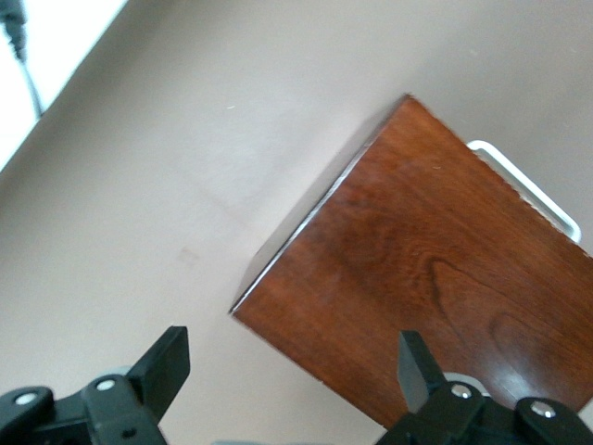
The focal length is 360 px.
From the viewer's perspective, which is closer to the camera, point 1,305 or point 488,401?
point 488,401

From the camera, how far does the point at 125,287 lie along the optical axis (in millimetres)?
543

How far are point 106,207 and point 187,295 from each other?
177mm

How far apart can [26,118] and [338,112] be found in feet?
1.39

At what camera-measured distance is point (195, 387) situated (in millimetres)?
568

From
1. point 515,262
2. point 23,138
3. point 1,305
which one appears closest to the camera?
point 515,262

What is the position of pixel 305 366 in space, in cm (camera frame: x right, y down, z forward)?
(0.6, 13.4, 34.2)

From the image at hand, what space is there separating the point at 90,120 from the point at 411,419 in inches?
22.41

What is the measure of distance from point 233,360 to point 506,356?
1.258ft

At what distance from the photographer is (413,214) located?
32.4cm

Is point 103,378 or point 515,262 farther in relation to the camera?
point 515,262

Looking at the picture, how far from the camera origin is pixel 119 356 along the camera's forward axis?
55.8 centimetres

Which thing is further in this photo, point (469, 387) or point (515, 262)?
point (515, 262)

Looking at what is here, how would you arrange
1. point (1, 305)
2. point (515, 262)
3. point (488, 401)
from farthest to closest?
point (1, 305), point (515, 262), point (488, 401)

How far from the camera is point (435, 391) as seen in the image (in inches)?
4.40

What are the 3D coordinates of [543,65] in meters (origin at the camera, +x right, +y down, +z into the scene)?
(0.350, -0.231, 0.510)

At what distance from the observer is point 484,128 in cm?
52.3

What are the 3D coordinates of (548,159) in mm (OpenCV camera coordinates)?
(372, -99, 532)

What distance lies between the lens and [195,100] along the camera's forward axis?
509 mm

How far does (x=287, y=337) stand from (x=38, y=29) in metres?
0.50

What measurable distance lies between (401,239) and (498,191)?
3.87 inches

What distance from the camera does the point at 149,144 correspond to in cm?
51.5

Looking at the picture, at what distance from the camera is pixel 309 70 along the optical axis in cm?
50.6
